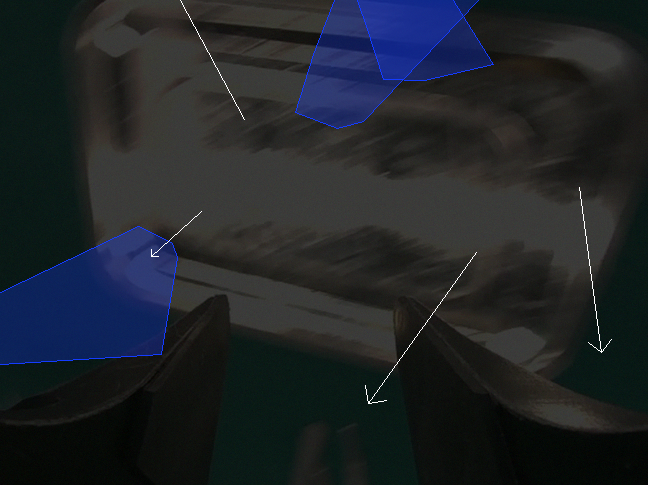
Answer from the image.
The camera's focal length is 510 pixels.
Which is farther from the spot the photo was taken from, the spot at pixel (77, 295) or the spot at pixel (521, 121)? The spot at pixel (77, 295).
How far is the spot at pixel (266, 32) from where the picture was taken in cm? 21.8 cm.
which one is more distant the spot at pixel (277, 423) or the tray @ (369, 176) The spot at pixel (277, 423).
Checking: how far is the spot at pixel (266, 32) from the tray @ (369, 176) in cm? 7.7 cm.
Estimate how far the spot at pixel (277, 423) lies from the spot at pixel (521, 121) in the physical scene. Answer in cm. 21.8 cm.
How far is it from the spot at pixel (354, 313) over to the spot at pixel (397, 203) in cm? 6.3 cm.
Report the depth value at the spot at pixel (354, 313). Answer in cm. 25.9 cm.
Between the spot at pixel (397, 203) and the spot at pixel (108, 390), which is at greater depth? The spot at pixel (397, 203).
